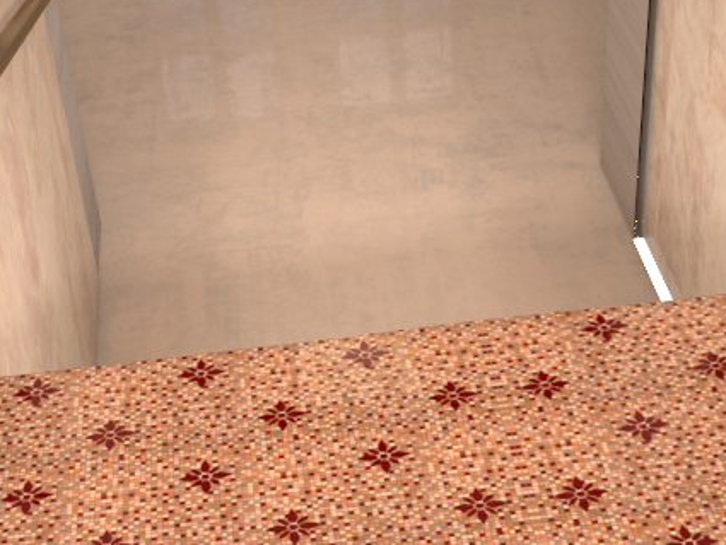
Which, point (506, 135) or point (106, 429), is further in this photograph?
point (506, 135)

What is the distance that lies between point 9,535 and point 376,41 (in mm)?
10041

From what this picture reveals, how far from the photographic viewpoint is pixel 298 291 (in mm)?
10817

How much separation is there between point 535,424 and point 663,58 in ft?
19.1

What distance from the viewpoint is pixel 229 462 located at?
475 centimetres

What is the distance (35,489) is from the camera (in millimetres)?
4693

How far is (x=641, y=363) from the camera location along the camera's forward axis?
5.05m

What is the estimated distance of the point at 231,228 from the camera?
38.0ft

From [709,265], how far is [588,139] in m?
3.06

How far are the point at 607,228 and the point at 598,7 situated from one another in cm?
376

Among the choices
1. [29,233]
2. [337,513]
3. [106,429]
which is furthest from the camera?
[29,233]

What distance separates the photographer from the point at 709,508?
4.45 meters

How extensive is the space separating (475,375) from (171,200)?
7231mm

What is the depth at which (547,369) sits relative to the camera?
5046 mm

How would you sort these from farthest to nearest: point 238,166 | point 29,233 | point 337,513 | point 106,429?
point 238,166, point 29,233, point 106,429, point 337,513

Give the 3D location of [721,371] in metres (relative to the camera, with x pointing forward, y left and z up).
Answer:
(4.98, -1.18, -0.33)

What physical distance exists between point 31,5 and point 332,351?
390 centimetres

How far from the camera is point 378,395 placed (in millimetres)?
4987

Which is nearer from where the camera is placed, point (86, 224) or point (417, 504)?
point (417, 504)

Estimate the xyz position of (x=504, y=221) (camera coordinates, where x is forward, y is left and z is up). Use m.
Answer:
(11.41, -1.06, 0.37)

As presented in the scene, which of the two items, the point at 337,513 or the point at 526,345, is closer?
the point at 337,513

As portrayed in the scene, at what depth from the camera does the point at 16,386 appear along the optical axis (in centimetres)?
515

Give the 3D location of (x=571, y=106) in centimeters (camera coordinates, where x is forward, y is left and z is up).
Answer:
(1281, -172, 135)
